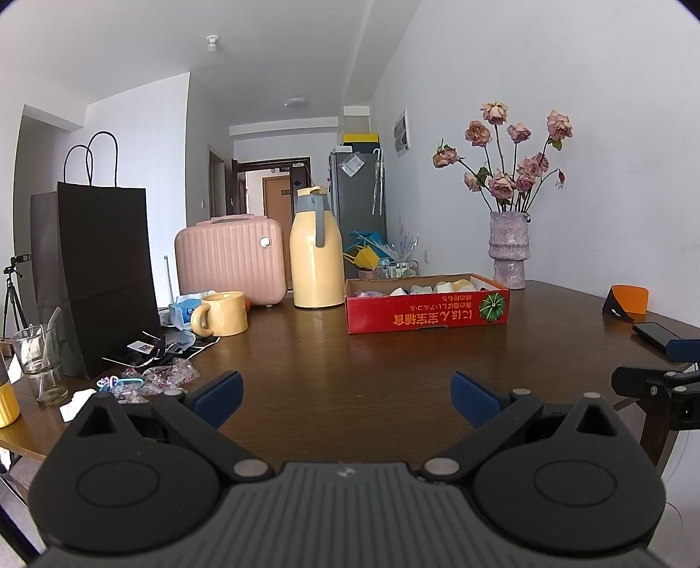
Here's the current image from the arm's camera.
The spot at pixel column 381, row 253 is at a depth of 294.9 centimeters.
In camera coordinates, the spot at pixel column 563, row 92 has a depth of 73.9 centimeters.
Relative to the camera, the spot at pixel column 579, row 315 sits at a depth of 60.1 centimeters.
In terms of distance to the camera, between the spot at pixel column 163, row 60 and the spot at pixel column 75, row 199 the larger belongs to the spot at pixel column 163, row 60.
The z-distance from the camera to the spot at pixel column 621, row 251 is 65.6 centimeters.
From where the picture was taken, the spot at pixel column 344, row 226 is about 347.6 centimeters away.
